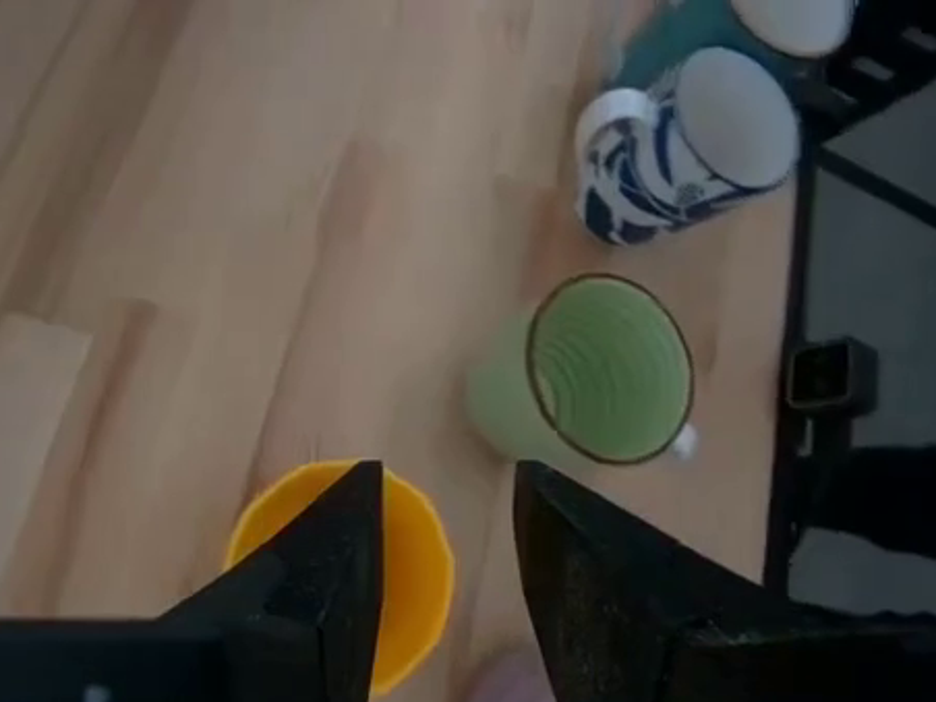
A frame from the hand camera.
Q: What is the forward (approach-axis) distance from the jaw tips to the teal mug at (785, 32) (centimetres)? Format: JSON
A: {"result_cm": 31.0}
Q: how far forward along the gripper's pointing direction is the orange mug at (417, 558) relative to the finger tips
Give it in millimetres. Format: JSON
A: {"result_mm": 131}
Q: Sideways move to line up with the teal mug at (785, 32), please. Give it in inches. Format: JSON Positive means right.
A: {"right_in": 8.0}
